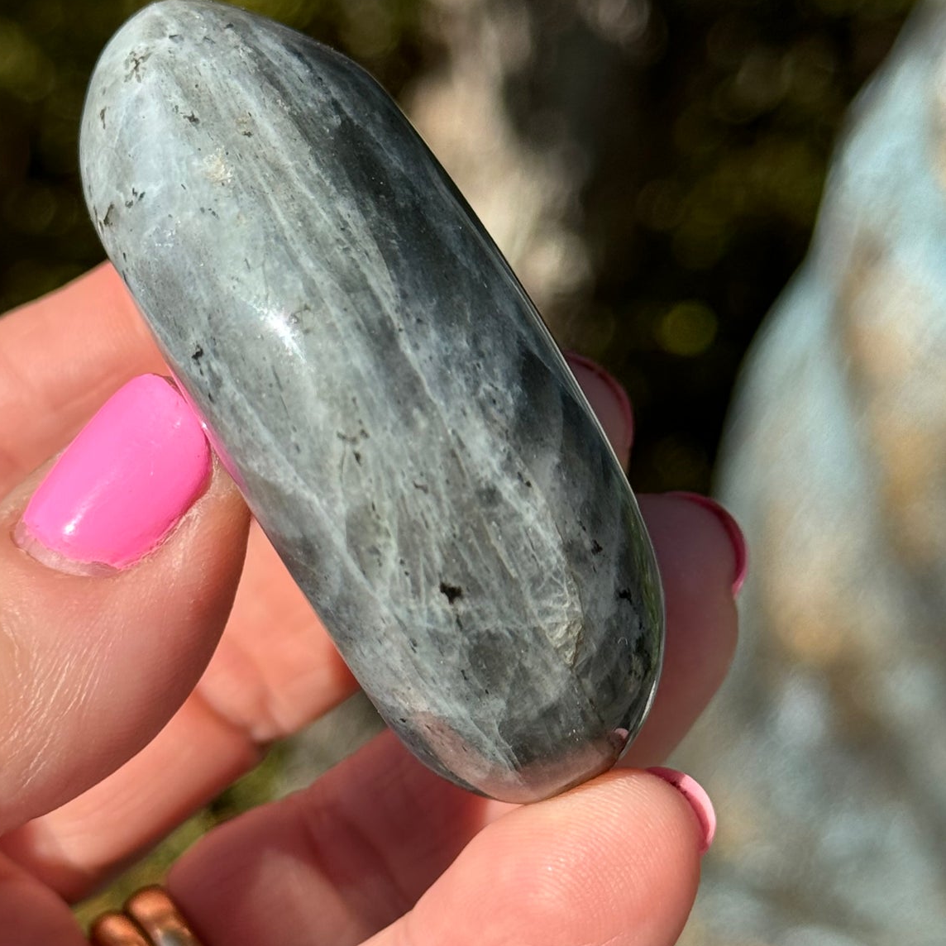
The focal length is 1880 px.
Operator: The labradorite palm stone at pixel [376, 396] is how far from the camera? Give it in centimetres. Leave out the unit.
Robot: 12.7
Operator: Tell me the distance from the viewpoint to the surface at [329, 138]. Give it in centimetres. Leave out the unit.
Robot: 13.1
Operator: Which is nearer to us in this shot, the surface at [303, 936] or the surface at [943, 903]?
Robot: surface at [303, 936]
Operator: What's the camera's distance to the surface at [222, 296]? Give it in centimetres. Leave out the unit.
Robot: 12.8
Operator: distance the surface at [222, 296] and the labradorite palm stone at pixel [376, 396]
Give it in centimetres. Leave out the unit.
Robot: 1.3
